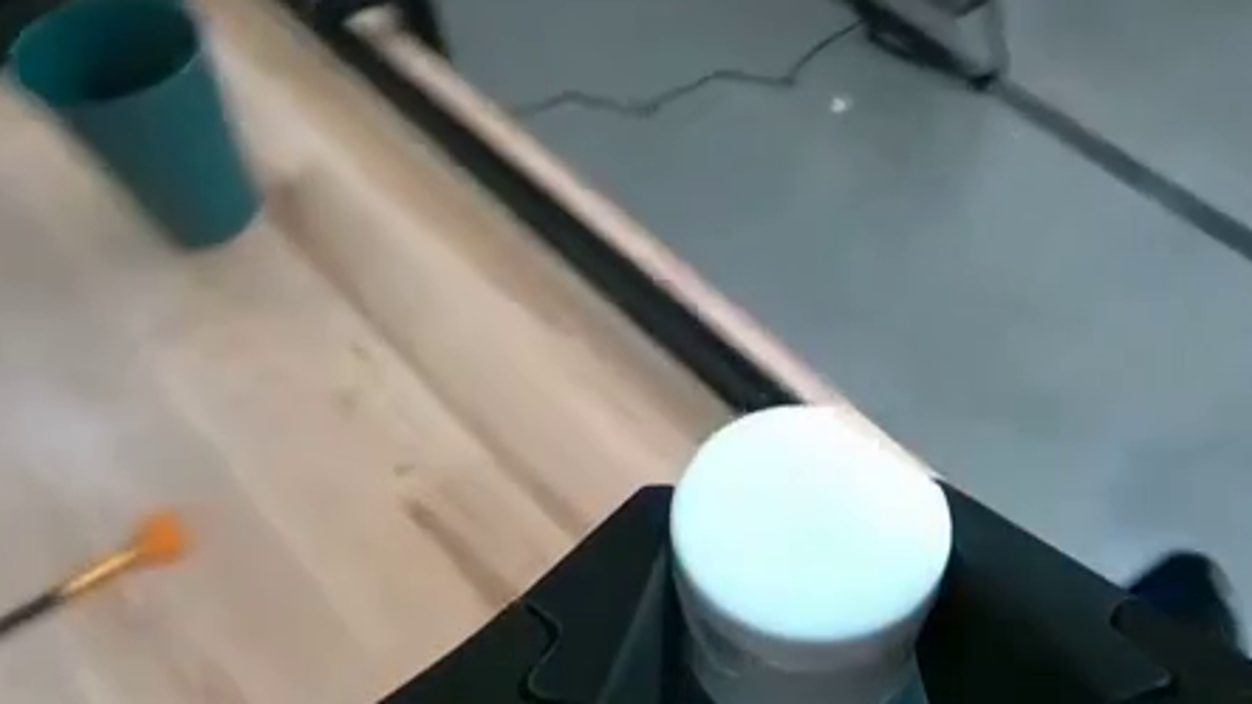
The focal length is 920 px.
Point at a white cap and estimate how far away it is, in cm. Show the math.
Position in the image: (806, 510)
Edge pixels: (672, 529), (924, 611)
Size in pixels = √((924 − 672)² + (611 − 529)²) = 265 px
Real size ≈ 2.4 cm
Depth = focal length × real size / size in pixels = 920 × 2.4 / 265 = 8.3 cm
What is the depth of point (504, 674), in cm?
6.2
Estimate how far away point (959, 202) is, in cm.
168.3
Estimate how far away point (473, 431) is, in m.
0.425
